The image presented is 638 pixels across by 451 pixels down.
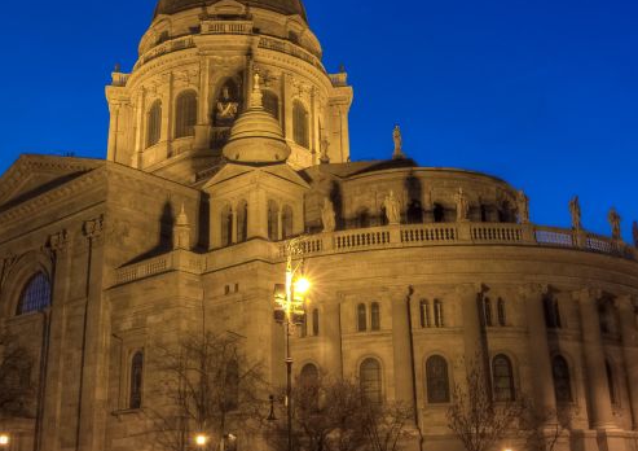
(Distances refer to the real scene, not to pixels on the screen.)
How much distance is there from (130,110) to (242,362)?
129 ft

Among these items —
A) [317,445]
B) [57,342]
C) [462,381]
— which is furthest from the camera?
[57,342]

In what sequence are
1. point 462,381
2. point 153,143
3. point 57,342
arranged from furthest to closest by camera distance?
point 153,143 → point 57,342 → point 462,381

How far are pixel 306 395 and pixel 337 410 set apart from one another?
1.62m

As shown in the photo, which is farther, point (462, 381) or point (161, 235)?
point (161, 235)

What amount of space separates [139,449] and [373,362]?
12.5 metres

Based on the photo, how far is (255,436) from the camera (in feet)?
132

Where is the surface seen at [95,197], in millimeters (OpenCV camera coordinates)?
(-13041, -1610, 49828)

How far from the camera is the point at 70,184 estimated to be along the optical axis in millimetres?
51238

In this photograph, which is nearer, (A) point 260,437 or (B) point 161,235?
(A) point 260,437

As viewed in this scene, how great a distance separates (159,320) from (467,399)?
15.9 meters

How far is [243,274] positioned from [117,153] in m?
33.8

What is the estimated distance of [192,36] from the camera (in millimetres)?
68975

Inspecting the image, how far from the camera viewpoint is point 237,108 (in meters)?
66.5

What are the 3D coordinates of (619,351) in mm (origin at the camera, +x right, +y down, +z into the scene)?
(15109, 6305, 45130)

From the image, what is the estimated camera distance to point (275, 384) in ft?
137

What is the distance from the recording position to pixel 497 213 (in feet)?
174

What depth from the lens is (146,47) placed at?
242 ft

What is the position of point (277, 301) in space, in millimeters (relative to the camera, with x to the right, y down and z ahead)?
(-1266, 2277, 26408)

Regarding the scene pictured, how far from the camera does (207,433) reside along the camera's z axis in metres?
40.7

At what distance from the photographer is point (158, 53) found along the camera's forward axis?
7053 cm

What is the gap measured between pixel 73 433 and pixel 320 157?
3294 cm

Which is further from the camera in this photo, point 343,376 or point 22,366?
point 22,366
